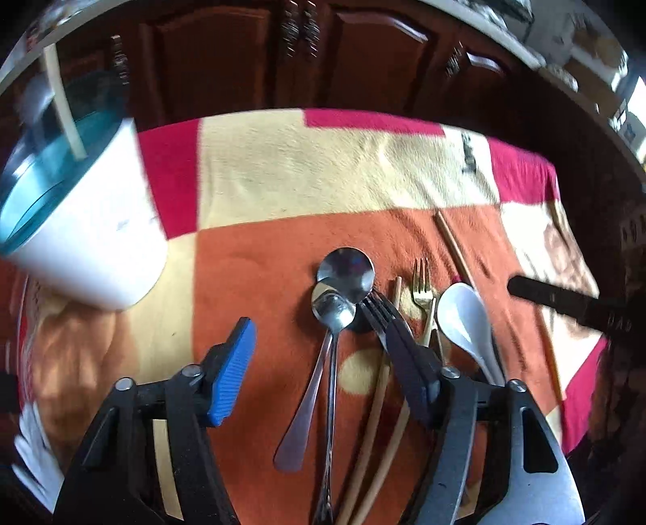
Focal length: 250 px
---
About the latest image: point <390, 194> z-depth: 8.9 inches
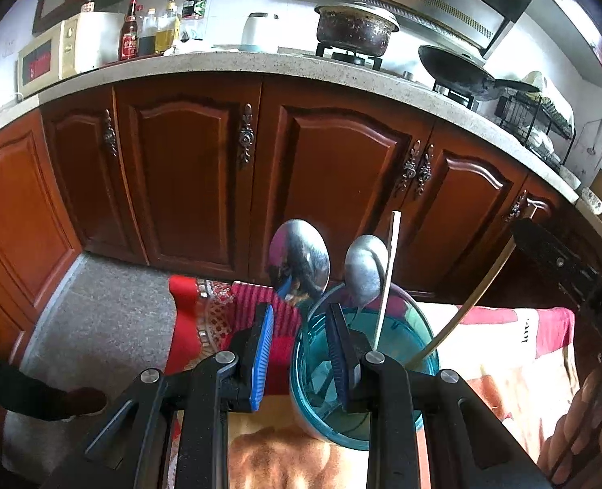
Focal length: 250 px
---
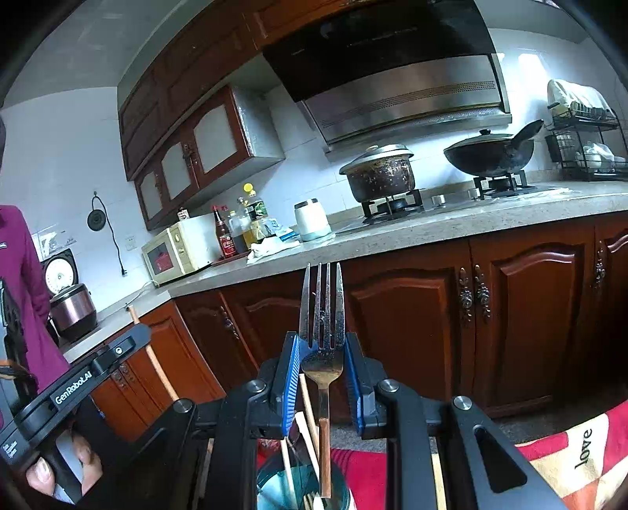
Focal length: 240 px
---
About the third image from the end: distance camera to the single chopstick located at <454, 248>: 8.5 inches
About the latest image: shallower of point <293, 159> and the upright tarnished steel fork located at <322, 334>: the upright tarnished steel fork located at <322, 334>
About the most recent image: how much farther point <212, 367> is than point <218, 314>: 8.8 inches
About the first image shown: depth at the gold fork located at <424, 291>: 7.5 inches
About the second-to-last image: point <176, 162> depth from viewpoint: 22.9 inches
